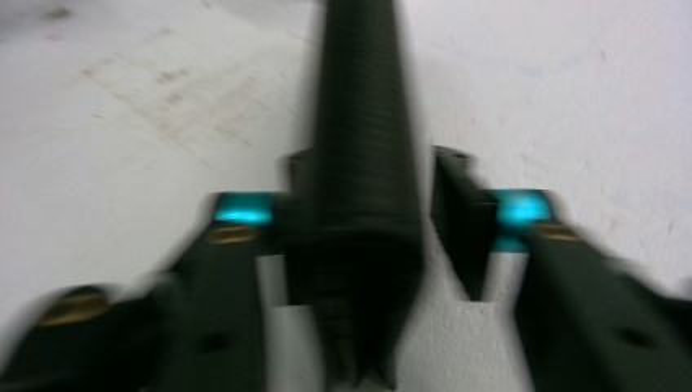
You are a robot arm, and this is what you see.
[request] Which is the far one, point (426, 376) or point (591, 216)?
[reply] point (591, 216)
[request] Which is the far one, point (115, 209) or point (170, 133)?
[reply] point (170, 133)
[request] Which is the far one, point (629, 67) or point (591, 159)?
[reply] point (629, 67)
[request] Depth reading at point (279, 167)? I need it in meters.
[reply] 0.178 metres
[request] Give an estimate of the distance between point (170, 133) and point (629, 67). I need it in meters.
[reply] 0.261 metres
